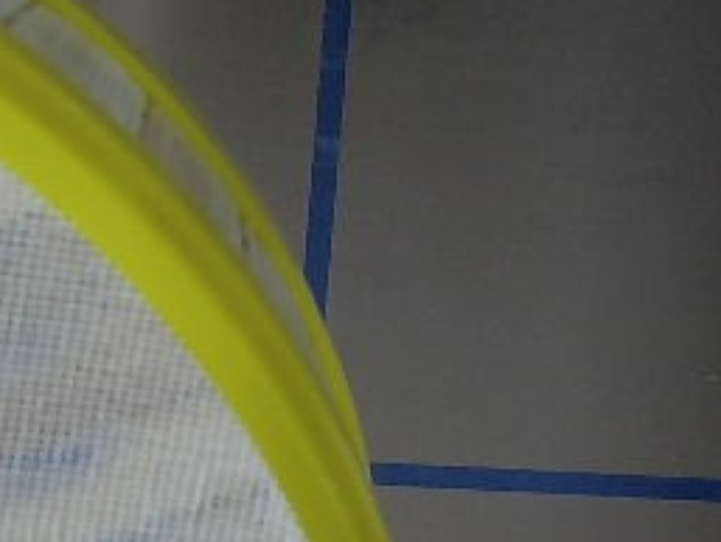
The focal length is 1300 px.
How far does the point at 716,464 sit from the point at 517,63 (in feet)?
0.62

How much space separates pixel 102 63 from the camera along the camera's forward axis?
0.12 metres

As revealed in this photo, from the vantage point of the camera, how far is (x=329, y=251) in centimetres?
51.0

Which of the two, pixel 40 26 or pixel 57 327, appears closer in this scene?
pixel 40 26

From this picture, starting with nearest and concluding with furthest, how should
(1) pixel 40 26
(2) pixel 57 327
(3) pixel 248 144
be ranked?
(1) pixel 40 26, (2) pixel 57 327, (3) pixel 248 144

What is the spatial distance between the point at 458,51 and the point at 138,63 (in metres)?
0.37

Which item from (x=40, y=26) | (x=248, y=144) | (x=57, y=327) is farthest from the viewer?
(x=248, y=144)

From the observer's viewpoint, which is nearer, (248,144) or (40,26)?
(40,26)

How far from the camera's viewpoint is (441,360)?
0.53 metres

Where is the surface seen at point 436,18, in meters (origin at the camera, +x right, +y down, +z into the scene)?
(0.028, -0.095, 0.491)

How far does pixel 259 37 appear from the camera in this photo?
48.8 centimetres

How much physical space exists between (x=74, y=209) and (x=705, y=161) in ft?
1.43

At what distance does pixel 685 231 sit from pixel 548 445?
10.3 centimetres

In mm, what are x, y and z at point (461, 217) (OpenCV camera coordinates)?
(39, -21, 511)

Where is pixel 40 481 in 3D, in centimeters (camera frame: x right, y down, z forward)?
(-4.0, 2.6, 16.0)

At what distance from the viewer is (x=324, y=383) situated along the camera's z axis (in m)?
0.13

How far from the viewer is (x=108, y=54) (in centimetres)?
12.6

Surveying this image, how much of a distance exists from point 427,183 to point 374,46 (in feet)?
0.19

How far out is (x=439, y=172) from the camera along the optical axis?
50.6cm

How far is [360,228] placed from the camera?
0.51 meters

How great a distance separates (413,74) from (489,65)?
0.095 feet

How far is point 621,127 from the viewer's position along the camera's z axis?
50.7cm
